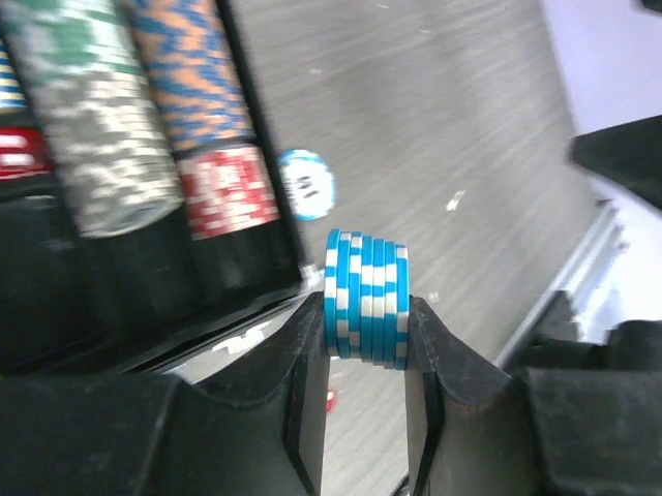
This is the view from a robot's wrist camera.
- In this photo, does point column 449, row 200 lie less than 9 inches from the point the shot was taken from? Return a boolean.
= False
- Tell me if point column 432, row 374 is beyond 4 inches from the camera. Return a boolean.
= False
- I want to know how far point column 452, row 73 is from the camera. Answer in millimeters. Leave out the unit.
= 394
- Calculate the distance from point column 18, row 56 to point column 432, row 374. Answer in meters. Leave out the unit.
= 0.195
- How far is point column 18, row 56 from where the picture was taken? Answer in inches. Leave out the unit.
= 7.1
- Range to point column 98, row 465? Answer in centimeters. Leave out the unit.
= 3.2
